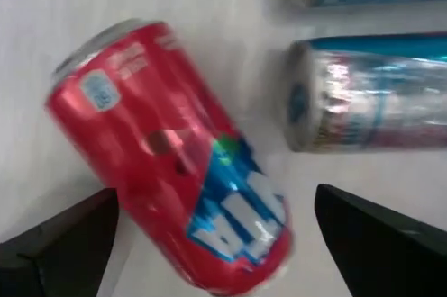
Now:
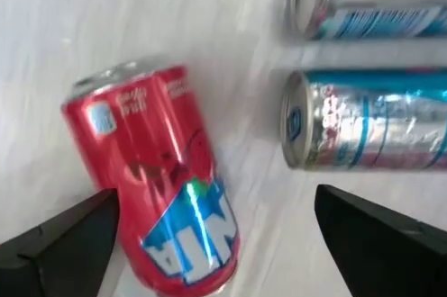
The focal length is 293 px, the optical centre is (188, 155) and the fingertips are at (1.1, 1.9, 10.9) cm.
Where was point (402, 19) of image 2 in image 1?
out of view
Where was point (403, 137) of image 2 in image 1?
[418, 110]
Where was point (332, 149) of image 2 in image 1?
[344, 126]
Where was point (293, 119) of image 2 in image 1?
[294, 97]
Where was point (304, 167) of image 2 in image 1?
[310, 150]
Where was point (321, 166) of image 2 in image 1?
[330, 148]
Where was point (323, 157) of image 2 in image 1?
[334, 135]
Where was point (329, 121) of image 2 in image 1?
[338, 94]
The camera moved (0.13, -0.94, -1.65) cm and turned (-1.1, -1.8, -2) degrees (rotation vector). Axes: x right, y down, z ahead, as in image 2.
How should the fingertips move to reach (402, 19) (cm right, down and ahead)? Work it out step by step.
Match in image 1: out of view, so can't triangulate
Depth ≈ 12.2 cm
Right of the camera ≈ 9.0 cm
Down from the camera ≈ -5.8 cm
Offset = (right, down, depth) − fingertips = (9.0, -5.8, 12.2) − (1.1, 1.9, 10.9) = (7.9, -7.7, 1.3) cm
Between the fingers? no
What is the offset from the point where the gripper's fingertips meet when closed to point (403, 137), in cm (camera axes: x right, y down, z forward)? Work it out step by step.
Match in image 1: (418, 110)
Lens distortion: small
With the camera's turn undone = (418, 110) rotated by (1.1, 1.8, 2) degrees = (436, 111)
Shift in x = 436 − 403 = 33 px
Pixels from centre = 436 − 188 = 248 px
Depth = (focal length × move right − pixels from centre × move ahead) / shift = (293 × 0.13 − 248 × (-1.65)) / 33 = (38.09 − (-409.2)) / 33 = 447.29 / 33 = 13.6 cm
Right of the camera = (x − centre x) × depth / focal length = (403 − 188) × 13.6 / 293 = 10.0 cm
Down from the camera = (y − centre y) × depth / focal length = (137 − 155) × 13.6 / 293 = -0.8 cm
Offset = (right, down, depth) − fingertips = (10.0, -0.8, 13.6) − (1.1, 1.9, 10.9) = (8.9, -2.7, 2.7) cm
Between the fingers? no
